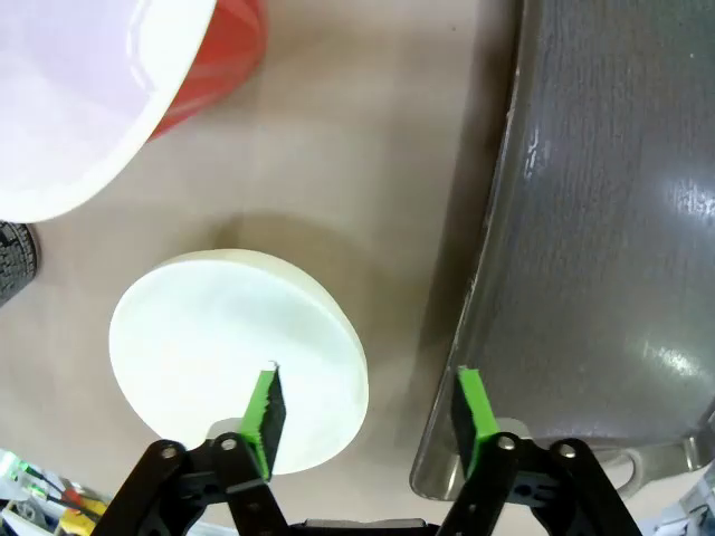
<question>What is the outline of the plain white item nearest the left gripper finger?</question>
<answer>It is round.</answer>
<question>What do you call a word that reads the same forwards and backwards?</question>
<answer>A palindrome</answer>
<question>What's the distance from my viewpoint to the spot at pixel (398, 16)?</question>
<answer>Approx. 13.8 cm.</answer>
<question>Who's closer to the camera, the spot at pixel (429, 160) or the spot at pixel (641, 409)?</question>
<answer>The spot at pixel (429, 160).</answer>
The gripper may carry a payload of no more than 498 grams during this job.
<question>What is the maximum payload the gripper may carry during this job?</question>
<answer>The maximum payload is 498 grams.</answer>
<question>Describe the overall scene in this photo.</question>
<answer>A gripper with black and green fingers reaches over a beige surface. Pale, rounded items and a dark patterned object are on the left, while a large glossy grey tray-like object fills the right side. Some wires and colourful clutter show in the bottom left corner.</answer>
<question>Which of the spot at pixel (477, 221) and the white bowl at (213, 347) is at the greater distance from the camera?</question>
<answer>The spot at pixel (477, 221).</answer>
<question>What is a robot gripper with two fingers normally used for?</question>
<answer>Grasping and holding objects</answer>
